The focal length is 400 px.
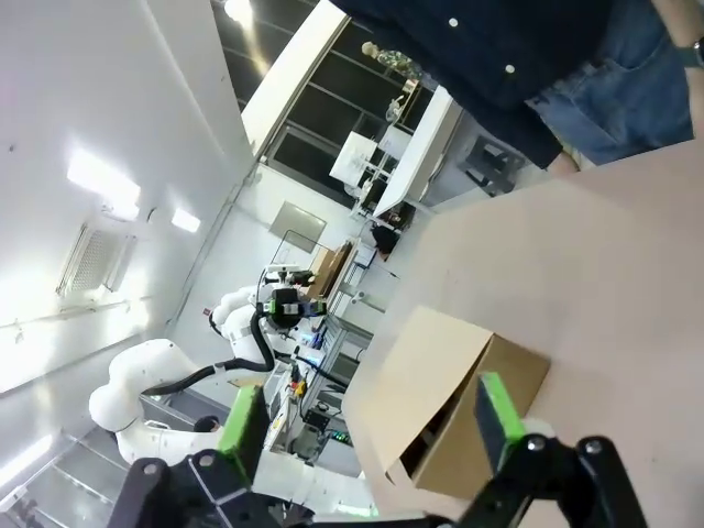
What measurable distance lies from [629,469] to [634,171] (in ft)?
1.072

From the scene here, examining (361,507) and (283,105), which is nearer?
(361,507)

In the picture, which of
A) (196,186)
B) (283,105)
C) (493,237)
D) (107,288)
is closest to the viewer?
(493,237)

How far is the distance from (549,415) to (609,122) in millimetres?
395

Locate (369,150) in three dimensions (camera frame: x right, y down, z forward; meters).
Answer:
(0.220, -1.514, 4.745)

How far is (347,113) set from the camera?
6.205m

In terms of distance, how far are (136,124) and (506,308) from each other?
109.02 inches

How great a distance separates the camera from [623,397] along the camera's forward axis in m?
0.269

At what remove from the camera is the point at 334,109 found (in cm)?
619.0

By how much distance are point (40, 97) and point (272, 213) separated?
15.301ft

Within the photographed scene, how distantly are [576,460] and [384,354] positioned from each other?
860mm

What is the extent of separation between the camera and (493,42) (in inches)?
16.52

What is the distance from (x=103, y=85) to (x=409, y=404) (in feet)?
7.784

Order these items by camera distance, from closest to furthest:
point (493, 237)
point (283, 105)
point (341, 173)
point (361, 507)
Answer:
point (493, 237) < point (361, 507) < point (341, 173) < point (283, 105)

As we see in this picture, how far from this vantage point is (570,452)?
3.57 inches

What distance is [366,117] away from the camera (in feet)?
20.584

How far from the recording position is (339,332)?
2484mm

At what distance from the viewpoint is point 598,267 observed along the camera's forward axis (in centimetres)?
37.6

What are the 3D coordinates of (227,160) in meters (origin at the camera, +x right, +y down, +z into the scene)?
(-1.581, -1.430, 4.738)

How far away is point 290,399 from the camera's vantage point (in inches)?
94.17

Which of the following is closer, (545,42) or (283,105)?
(545,42)

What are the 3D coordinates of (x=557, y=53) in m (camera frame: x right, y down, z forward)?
(0.250, -0.266, 0.383)

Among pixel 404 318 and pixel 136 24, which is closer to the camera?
pixel 404 318
